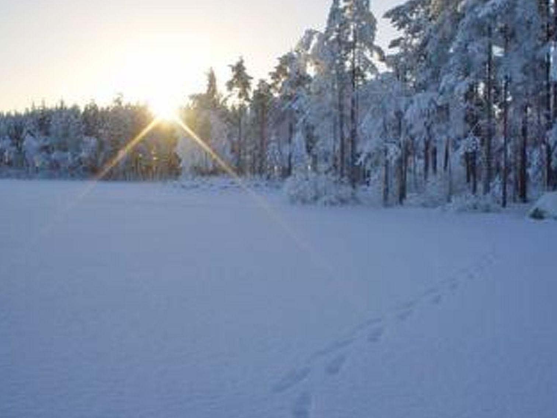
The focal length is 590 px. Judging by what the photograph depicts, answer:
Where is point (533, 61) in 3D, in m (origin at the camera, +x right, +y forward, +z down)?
(12.40, 27.95, -7.15)

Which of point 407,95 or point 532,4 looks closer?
point 532,4

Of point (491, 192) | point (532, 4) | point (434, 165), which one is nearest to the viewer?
point (532, 4)

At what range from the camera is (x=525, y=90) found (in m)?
28.8

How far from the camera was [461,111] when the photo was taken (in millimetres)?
32443

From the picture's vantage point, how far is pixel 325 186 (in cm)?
3541

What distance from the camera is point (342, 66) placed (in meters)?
38.5

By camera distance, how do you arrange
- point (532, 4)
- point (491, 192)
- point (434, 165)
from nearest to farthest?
point (532, 4)
point (491, 192)
point (434, 165)

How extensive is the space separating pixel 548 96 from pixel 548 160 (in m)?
2.98

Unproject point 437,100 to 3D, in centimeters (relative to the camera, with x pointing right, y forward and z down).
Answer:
(862, 3129, -584)

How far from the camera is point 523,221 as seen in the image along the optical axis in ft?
75.5

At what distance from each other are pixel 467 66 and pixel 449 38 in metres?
2.80

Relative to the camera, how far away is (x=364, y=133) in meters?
36.2

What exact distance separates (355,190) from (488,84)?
34.6ft

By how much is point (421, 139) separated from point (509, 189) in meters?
9.04

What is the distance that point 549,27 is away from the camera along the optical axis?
2611 cm

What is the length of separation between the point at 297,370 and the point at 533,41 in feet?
86.9

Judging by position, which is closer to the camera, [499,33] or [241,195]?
[499,33]

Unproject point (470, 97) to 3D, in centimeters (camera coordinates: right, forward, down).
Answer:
(1080, 3255, -630)

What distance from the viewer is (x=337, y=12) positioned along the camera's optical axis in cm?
3773

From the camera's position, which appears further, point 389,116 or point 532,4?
point 389,116

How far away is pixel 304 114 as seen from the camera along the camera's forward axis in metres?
50.8

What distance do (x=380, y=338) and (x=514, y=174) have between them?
3328cm
